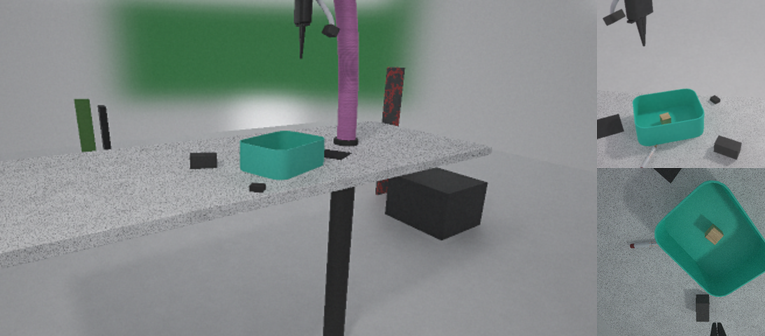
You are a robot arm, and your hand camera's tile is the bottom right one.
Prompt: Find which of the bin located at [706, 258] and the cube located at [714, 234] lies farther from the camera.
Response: the bin

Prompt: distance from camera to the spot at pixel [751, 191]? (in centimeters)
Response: 31.0 cm

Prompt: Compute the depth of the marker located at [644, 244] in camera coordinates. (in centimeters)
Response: 38.8 cm

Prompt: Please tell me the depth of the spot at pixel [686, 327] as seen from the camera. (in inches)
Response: 20.2 in

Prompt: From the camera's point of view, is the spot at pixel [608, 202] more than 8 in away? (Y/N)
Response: Y

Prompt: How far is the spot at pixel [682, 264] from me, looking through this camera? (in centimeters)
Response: 33.1 cm

